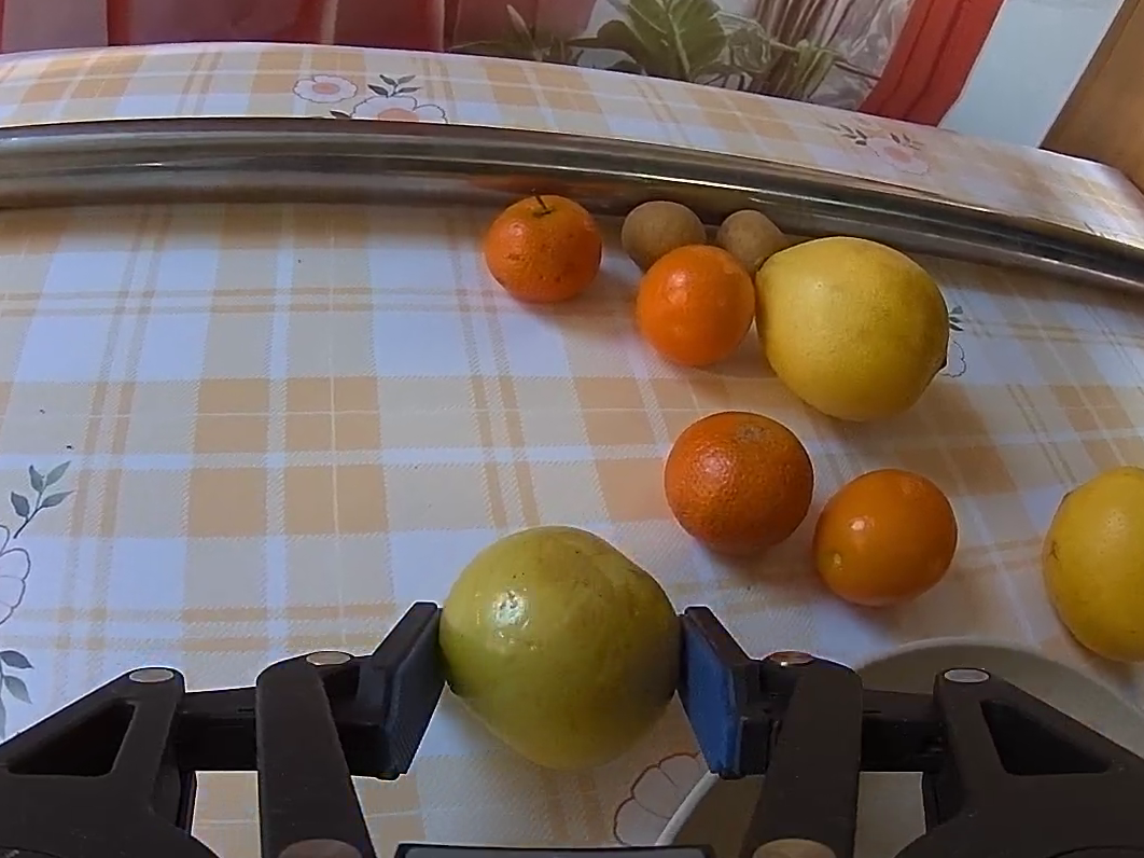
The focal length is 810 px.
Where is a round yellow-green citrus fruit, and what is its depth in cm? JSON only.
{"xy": [561, 647], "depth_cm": 12.6}
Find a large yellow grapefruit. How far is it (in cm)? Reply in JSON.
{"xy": [852, 329], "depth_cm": 21.2}
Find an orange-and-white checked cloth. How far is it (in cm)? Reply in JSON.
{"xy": [195, 404], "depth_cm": 19.6}
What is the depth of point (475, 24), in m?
0.621
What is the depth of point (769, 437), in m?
0.194
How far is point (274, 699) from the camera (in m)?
0.090
